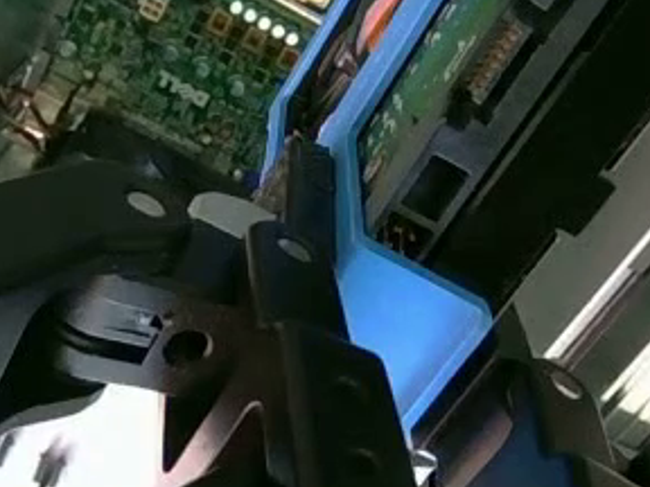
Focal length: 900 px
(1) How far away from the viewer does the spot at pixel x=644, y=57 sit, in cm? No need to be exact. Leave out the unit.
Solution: 13
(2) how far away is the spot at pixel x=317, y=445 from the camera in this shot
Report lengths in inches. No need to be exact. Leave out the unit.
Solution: 3
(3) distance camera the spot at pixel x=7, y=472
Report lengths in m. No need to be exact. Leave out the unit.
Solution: 0.56
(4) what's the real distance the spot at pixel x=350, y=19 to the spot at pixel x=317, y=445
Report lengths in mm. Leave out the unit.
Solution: 163
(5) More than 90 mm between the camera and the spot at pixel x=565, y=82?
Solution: yes
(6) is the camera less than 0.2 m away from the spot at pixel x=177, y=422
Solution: yes
